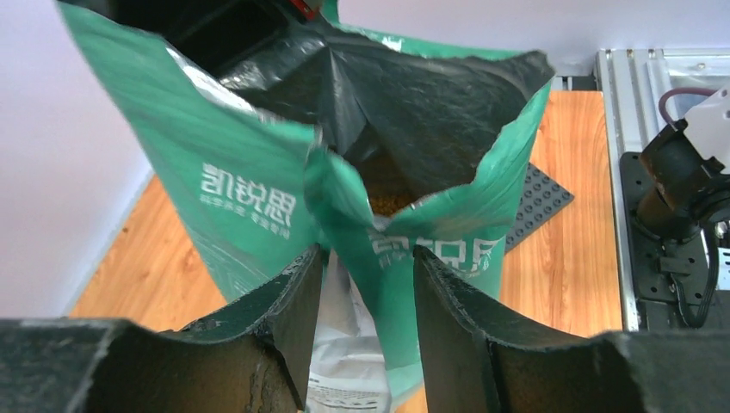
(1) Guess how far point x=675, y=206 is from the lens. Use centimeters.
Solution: That's 34.7 cm.
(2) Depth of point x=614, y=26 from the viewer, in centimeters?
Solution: Roughly 56.5 cm.
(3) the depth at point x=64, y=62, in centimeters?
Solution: The camera is 52.2 cm from point x=64, y=62.
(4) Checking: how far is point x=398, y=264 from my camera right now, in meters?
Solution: I'd say 0.145 m.
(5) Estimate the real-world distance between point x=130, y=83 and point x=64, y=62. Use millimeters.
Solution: That's roughly 558 mm.
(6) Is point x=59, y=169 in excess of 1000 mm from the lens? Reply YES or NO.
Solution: NO
